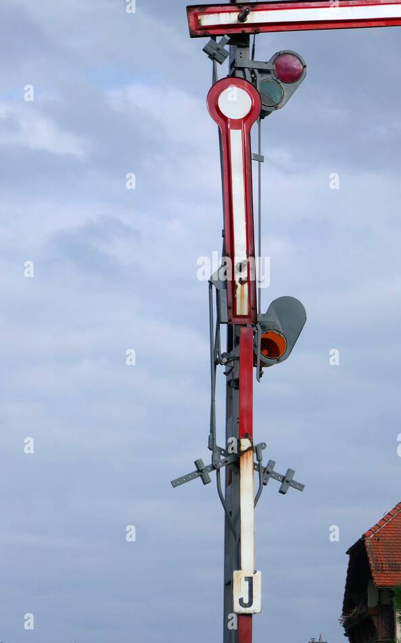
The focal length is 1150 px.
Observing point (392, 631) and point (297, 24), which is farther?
point (392, 631)

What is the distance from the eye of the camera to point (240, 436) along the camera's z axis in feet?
38.7

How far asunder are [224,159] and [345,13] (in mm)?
2162

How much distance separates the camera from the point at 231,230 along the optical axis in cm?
1222

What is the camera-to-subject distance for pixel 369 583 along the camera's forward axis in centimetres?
3586

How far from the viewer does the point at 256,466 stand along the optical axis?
11656 millimetres

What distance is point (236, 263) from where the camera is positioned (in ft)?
40.1

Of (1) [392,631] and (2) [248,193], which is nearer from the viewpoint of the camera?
(2) [248,193]

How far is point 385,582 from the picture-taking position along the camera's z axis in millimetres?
33434

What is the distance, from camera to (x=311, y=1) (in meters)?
12.6

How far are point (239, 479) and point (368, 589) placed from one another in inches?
1014

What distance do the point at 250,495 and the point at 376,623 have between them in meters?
24.4

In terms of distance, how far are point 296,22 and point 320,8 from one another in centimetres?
32

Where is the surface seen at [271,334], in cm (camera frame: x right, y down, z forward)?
(76, 14, 1228)

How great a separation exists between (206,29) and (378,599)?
25.6 meters

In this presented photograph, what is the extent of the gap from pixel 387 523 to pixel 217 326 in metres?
25.4

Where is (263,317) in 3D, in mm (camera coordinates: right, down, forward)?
(679, -44, 12362)

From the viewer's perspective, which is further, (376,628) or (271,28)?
(376,628)

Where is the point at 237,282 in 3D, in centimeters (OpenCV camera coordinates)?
(40, -41, 1219)

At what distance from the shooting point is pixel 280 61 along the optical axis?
1291cm

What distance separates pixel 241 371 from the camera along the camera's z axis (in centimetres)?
1197
